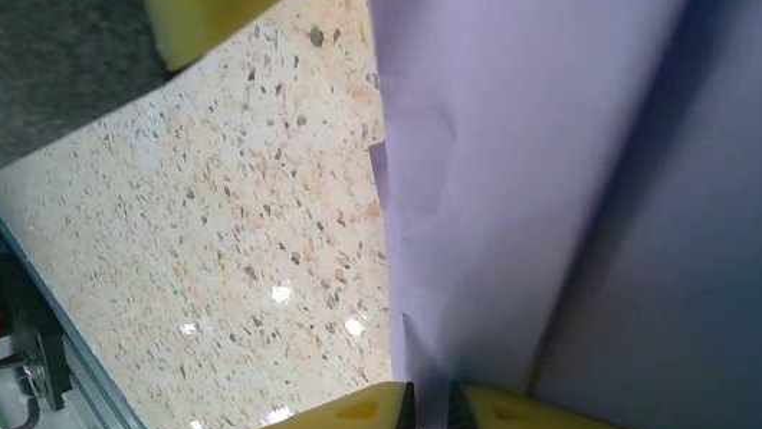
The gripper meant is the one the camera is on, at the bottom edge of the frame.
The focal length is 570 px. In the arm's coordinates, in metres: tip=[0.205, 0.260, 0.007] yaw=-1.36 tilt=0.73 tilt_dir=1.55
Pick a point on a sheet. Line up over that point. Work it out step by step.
Sheet: pixel (541, 137)
Where the gripper would land: (437, 408)
Error right in the picture: about 0.017 m
Error up in the picture: about 0.047 m
Picture right, in the arm's axes = (cos(yaw), sin(yaw)) = (cos(-1.36), sin(-1.36)) = (0.209, -0.978)
Picture up, in the arm's axes = (-sin(yaw), cos(yaw)) = (0.978, 0.209)
Move = error right * picture right + error up * picture up = 0.017 * (0.209, -0.978) + 0.047 * (0.978, 0.209) = (0.050, -0.007) m
Goal = tip + move = (0.205, 0.260) + (0.050, -0.007) = (0.255, 0.253) m
Distance to move = sqrt(0.050^2 + (-0.007)^2) = 0.050 m
Lined up already (within 0.02 m)? 0.050 >= 0.02, so no
